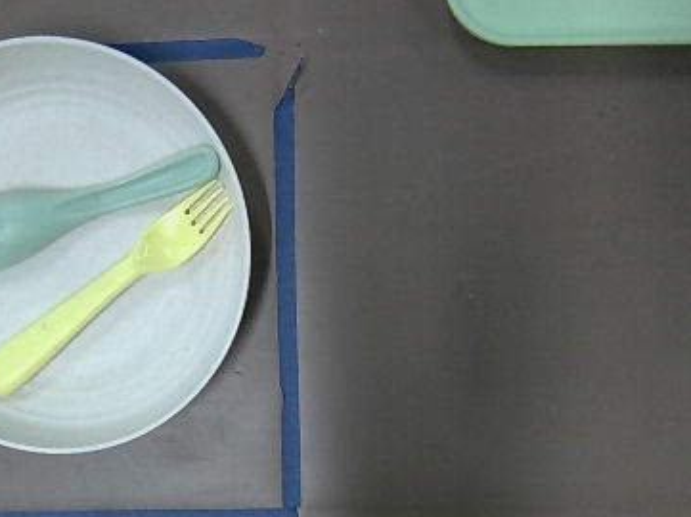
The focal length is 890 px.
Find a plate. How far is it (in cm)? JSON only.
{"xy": [27, 112], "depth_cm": 45.0}
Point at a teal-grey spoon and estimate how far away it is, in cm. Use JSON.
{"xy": [6, 226], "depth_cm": 45.5}
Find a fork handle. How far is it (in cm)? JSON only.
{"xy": [23, 355], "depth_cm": 46.0}
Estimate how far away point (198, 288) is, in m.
0.460
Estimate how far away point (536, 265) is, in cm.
45.1
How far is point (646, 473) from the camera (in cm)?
46.2
